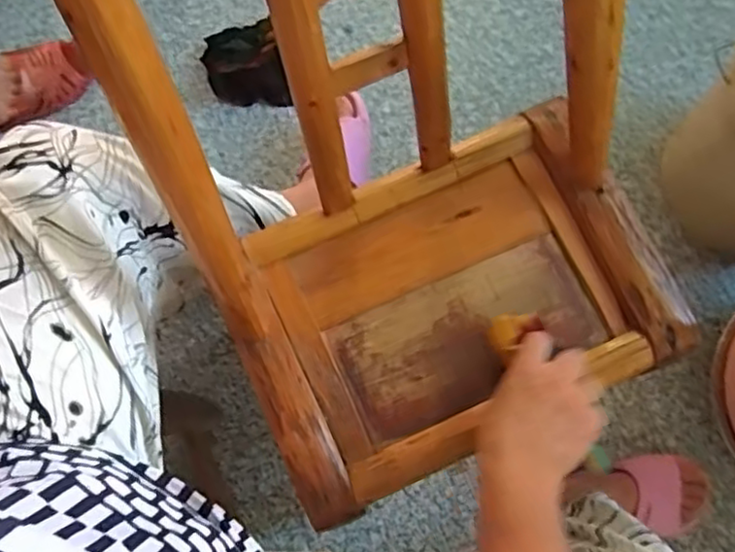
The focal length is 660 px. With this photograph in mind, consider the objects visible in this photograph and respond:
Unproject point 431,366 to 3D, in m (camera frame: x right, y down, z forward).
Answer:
(0.055, 0.079, 0.570)

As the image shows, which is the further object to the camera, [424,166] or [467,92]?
[467,92]

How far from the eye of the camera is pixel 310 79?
462 mm

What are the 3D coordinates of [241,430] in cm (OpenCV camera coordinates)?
(-16.4, 20.1, 84.9)

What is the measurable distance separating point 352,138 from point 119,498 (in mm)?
602

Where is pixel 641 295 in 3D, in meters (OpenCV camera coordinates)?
(0.235, 0.018, 0.568)

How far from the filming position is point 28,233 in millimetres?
494

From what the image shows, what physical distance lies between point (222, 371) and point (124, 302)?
1.161ft

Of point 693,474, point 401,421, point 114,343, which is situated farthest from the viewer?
point 693,474

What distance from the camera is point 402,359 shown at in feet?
1.874

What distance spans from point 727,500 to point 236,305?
2.251ft

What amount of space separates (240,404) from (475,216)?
0.426 m

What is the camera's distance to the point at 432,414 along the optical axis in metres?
0.557

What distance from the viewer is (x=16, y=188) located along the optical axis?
0.499 metres

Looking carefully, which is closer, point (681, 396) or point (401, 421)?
point (401, 421)

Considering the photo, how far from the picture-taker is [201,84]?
37.75 inches

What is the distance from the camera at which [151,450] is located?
0.523 m

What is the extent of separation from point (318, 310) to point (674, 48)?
0.721 meters

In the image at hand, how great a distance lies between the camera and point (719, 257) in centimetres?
89.4

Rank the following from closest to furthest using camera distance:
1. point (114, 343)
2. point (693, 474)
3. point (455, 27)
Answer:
point (114, 343), point (693, 474), point (455, 27)

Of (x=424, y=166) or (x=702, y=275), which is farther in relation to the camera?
(x=702, y=275)

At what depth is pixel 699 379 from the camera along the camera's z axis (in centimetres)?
85.8

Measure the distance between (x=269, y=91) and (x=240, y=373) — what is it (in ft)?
1.305
